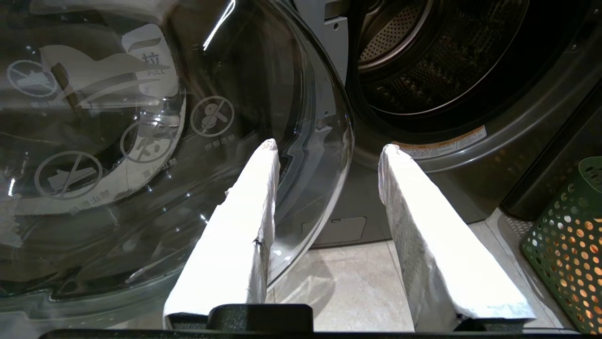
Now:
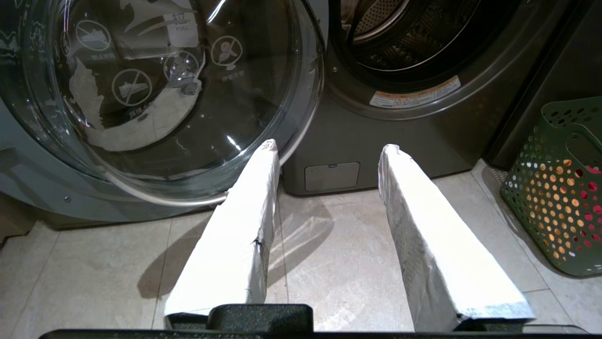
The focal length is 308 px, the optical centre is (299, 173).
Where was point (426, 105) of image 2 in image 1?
[447, 156]
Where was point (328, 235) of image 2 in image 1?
[329, 300]
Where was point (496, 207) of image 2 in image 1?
[517, 266]
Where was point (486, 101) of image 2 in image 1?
[513, 153]
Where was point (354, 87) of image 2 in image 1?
[366, 137]
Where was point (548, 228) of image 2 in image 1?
[585, 302]
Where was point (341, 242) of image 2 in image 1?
[344, 310]
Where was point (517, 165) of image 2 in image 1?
[543, 223]
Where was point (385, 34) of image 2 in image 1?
[392, 64]
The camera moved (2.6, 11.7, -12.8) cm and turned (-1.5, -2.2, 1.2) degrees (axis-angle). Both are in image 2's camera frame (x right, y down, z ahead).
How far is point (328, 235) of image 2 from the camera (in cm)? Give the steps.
Match in image 1: (329, 300)
Lens distortion: small
Without the rotation = (329, 300) rotated by (1.5, 2.2, -1.2) degrees = (343, 290)
Parallax in y = 290 - 235 = 55 px
Pixels from centre = 290 - 173 = 117 px
Depth = (focal length * move down - pixels from centre * move ahead) / parallax = (308 * 11.7 - 117 * (-12.8)) / 55 = (3603.6 - (-1497.6)) / 55 = 5101.2 / 55 = 92.7 cm
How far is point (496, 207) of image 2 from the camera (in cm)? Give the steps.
Match in image 1: (517, 266)
Lens distortion: small
Without the rotation = (517, 266) rotated by (1.5, 2.2, -1.2) degrees = (535, 255)
Parallax in y = 255 - 207 = 48 px
Pixels from centre = 255 - 173 = 82 px
Depth = (focal length * move down - pixels from centre * move ahead) / parallax = (308 * 11.7 - 82 * (-12.8)) / 48 = (3603.6 - (-1049.6)) / 48 = 4653.2 / 48 = 96.9 cm
